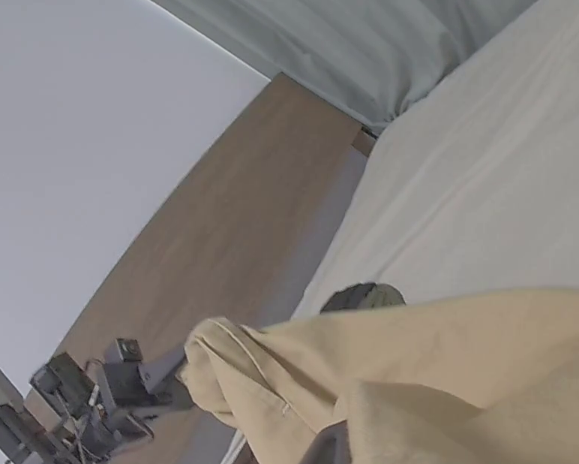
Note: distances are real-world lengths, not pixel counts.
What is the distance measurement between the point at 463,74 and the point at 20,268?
1380 mm

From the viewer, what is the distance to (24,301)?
96.2 cm

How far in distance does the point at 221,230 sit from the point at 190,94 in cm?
57.2

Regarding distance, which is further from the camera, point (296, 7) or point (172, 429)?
point (296, 7)

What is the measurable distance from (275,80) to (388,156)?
1.853 ft

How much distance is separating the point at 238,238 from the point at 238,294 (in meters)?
0.171

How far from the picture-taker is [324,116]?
1455 mm

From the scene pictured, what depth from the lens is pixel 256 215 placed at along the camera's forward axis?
121.8 cm

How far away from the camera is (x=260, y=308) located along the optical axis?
3.660 ft

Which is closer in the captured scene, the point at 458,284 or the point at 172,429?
the point at 458,284

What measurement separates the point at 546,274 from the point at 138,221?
108.8 centimetres

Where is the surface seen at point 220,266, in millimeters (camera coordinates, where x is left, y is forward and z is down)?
(198, 1121, 99)

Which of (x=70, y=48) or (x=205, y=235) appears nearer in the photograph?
(x=205, y=235)

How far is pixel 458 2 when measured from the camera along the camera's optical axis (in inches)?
38.78

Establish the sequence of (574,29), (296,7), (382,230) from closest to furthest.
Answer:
(574,29)
(382,230)
(296,7)

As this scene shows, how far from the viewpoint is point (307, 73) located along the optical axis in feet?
4.691

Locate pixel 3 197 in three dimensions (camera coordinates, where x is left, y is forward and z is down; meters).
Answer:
(0.858, 1.042, -0.097)

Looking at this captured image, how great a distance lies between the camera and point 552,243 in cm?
35.6

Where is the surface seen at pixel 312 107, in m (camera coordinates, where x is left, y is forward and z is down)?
(-0.081, 1.453, -0.475)

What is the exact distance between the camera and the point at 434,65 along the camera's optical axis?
1.153 m

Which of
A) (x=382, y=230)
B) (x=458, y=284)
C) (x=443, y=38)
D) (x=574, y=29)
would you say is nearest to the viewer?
(x=458, y=284)

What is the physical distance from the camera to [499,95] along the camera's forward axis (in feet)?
2.289

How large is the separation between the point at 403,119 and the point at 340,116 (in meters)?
0.270
